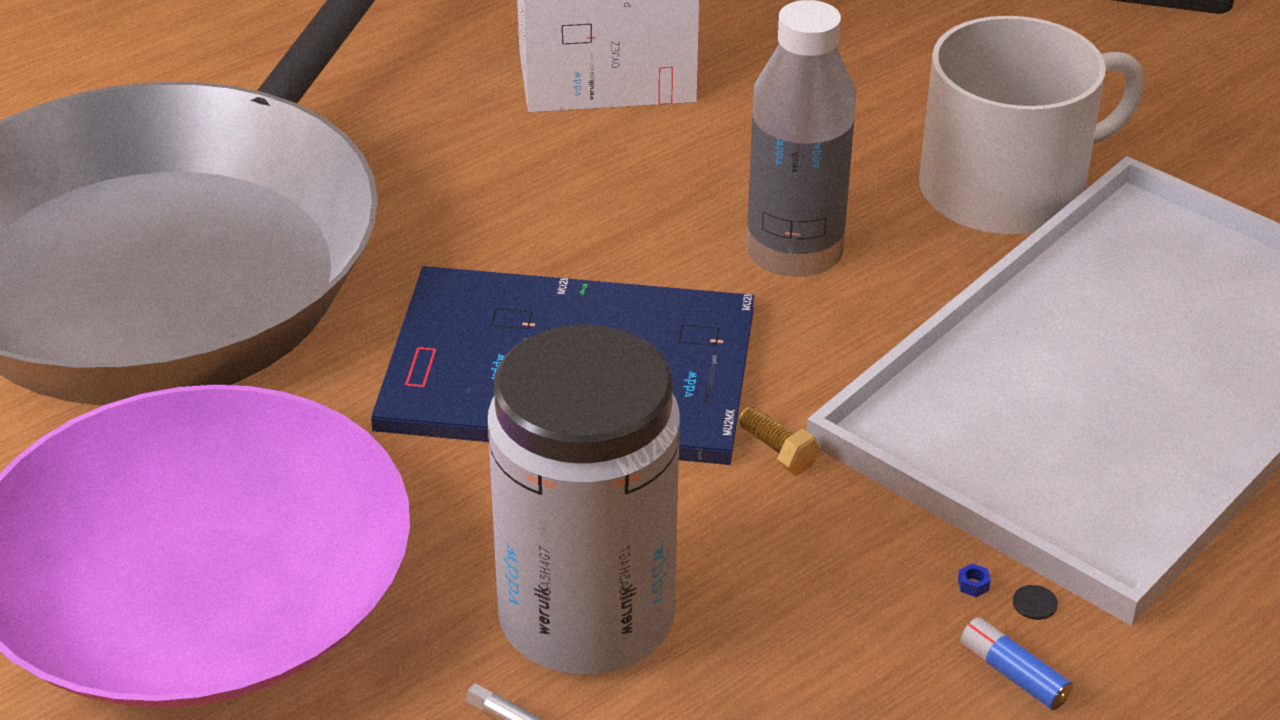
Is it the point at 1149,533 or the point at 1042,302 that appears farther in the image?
the point at 1042,302

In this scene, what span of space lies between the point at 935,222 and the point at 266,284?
35.6 cm

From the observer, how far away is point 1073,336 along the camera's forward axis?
1.09 meters

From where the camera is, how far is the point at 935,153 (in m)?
1.16

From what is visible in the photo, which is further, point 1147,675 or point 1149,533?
point 1149,533

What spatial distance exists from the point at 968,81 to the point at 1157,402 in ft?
0.77

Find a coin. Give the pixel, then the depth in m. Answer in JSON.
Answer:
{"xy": [1035, 602], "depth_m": 0.955}

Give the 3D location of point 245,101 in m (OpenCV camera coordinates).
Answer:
(-0.214, -0.140, 1.182)

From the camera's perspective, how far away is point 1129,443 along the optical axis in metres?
1.03

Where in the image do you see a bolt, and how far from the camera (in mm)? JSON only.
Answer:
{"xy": [782, 440], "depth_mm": 1018}

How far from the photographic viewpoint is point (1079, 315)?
110.6 cm

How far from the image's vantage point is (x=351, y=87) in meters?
1.27

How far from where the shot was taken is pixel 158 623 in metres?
0.94

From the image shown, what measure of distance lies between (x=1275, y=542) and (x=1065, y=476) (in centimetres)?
9.8

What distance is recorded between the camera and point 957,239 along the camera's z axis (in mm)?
1158

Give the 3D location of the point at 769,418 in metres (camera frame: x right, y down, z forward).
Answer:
(0.061, 0.028, 1.028)

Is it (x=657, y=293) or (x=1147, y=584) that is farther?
(x=657, y=293)

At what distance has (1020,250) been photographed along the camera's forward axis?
3.697 feet

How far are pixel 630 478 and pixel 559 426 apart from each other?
0.04 metres
